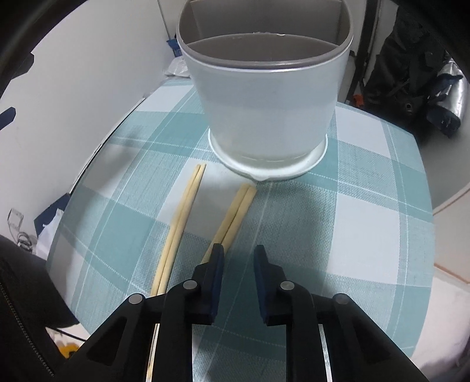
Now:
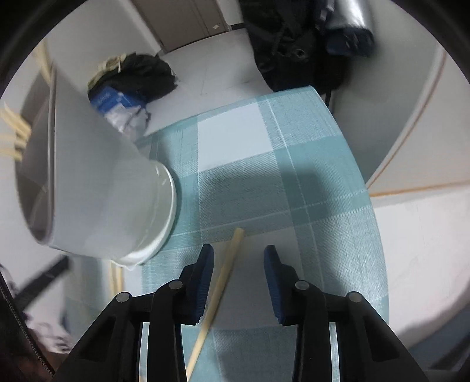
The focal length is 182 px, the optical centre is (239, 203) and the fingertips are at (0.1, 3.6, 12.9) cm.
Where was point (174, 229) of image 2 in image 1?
[311, 167]
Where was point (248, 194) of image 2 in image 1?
[375, 176]
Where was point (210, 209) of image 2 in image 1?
[347, 170]
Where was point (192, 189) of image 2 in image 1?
[332, 149]
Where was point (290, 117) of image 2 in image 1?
[400, 145]
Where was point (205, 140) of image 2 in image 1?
[342, 121]
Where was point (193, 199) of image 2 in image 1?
[332, 155]
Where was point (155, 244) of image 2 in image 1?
[294, 169]
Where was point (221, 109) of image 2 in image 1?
[354, 108]
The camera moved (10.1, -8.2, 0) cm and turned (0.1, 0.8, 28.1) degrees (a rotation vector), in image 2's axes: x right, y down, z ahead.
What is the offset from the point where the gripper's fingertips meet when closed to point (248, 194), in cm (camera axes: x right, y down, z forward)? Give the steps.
In image 1: (375, 176)
Lens distortion: too large to triangulate
Depth by eye ≈ 14.9 cm
Right of the camera = (x − centre x) × depth ÷ focal length = (248 − 239) × 14.9 ÷ 182 = 0.7 cm
Down from the camera = (y − centre y) × depth ÷ focal length = (194 − 203) × 14.9 ÷ 182 = -0.7 cm
Offset = (right, down, depth) − fingertips = (0.7, -0.7, 14.9) − (0.1, 3.6, 12.9) = (0.6, -4.3, 2.0) cm
If I closed now, would that point be between the fingertips? no
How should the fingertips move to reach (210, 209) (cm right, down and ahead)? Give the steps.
In image 1: (347, 170)
Lens distortion: too large to triangulate
Depth by eye ≈ 15.4 cm
Right of the camera = (x − centre x) × depth ÷ focal length = (210 − 239) × 15.4 ÷ 182 = -2.5 cm
Down from the camera = (y − centre y) × depth ÷ focal length = (209 − 203) × 15.4 ÷ 182 = 0.5 cm
Offset = (right, down, depth) − fingertips = (-2.5, 0.5, 15.4) − (0.1, 3.6, 12.9) = (-2.6, -3.1, 2.5) cm
If I closed now, would that point be between the fingertips? no
